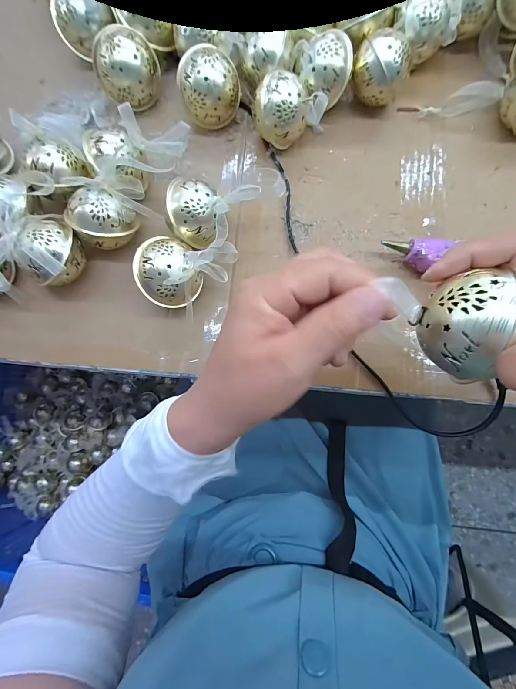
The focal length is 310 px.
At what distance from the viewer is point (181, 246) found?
25.7cm

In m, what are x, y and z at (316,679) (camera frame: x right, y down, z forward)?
(0.032, 0.182, 0.167)

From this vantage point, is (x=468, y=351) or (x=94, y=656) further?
(x=94, y=656)

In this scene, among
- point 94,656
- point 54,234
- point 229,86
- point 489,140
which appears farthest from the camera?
point 489,140

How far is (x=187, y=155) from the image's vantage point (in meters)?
0.322

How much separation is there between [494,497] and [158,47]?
139.9 centimetres

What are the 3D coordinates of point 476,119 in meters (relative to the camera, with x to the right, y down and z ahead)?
(0.229, -0.235, 0.320)

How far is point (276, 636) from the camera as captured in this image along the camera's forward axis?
7.10 inches

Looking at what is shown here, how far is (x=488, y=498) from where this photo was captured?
1.026 metres

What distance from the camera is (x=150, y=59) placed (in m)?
0.297

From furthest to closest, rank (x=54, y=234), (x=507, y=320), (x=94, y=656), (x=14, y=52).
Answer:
1. (x=14, y=52)
2. (x=54, y=234)
3. (x=94, y=656)
4. (x=507, y=320)

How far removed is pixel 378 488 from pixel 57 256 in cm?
44.8

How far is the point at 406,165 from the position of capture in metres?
0.313

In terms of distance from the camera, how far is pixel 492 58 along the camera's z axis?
0.328 m

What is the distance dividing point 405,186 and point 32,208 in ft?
1.179

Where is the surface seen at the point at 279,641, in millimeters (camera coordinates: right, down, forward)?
(12, 173, 178)

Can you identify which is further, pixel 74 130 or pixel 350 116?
pixel 350 116

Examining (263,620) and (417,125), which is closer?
(263,620)

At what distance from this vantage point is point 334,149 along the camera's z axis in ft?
1.043

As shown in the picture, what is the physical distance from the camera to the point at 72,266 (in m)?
0.272

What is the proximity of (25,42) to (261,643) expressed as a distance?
0.630 metres

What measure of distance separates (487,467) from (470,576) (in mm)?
494

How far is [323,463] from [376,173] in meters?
0.348
